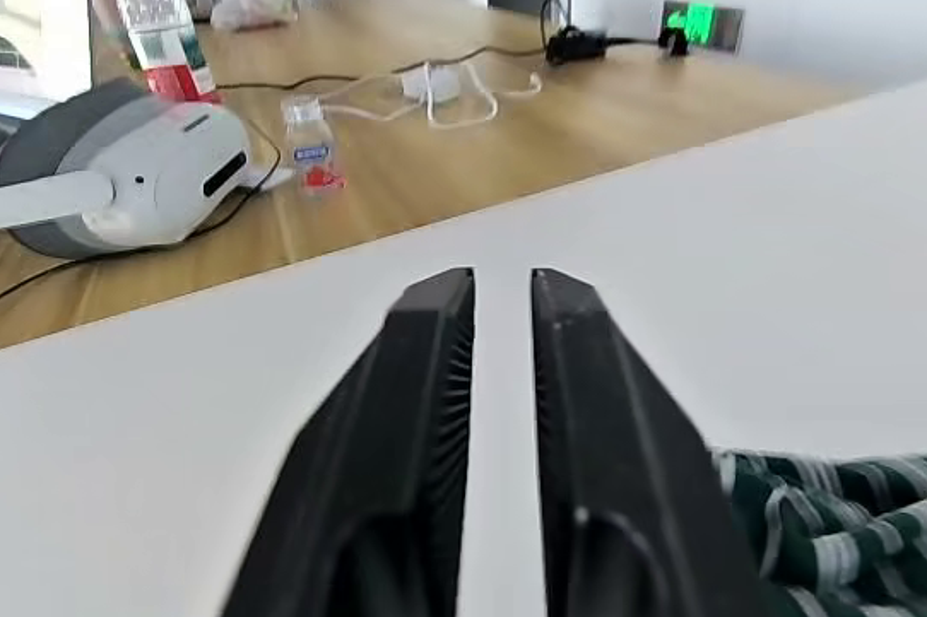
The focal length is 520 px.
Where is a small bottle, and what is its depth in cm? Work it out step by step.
Position in the image: (310, 135)
Edge pixels: (300, 97), (321, 192)
Size in pixels = √((321 - 300)² + (192 - 97)²) = 97 px
Actual size ≈ 7.9 cm
Depth = focal length · actual size / size in pixels = 520 · 7.9 / 97 = 42.4 cm
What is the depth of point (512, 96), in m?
0.663
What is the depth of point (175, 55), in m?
0.519
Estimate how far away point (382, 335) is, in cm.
7.1
